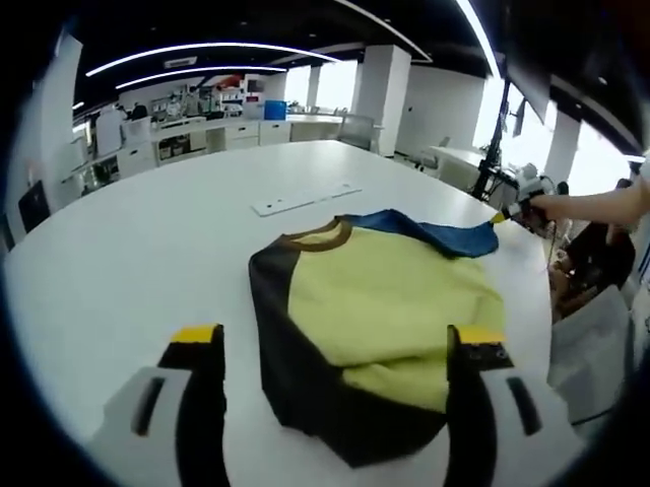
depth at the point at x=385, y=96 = 358 cm
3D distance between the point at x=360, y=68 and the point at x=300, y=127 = 363 cm
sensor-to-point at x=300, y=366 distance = 17 cm
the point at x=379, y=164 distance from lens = 82 cm
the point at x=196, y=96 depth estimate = 368 cm
